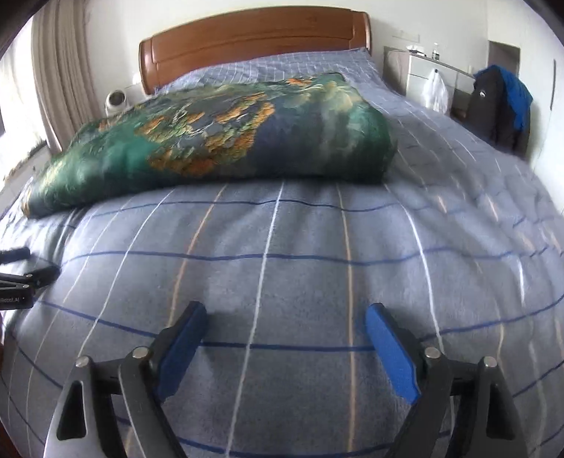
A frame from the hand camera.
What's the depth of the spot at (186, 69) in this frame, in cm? ~130.3 cm
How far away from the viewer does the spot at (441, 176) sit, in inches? ~7.7 in
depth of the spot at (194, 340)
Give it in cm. ~8.3 cm
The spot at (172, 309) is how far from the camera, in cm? ~9.8 cm
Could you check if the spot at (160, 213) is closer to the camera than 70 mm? Nope
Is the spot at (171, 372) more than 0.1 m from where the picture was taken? Nope
